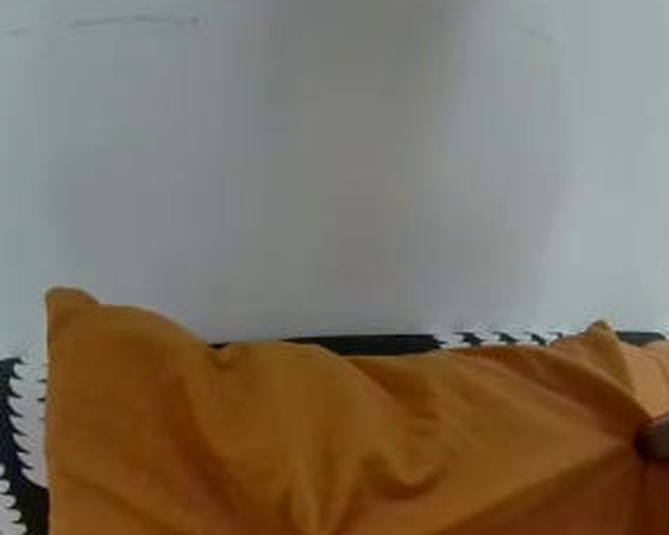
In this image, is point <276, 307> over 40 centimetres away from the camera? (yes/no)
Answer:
no
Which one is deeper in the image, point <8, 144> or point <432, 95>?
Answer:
point <432, 95>
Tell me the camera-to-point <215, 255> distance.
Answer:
28.7 centimetres
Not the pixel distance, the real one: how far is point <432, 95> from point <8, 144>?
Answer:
34.1 centimetres
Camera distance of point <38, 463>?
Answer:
19.6 centimetres
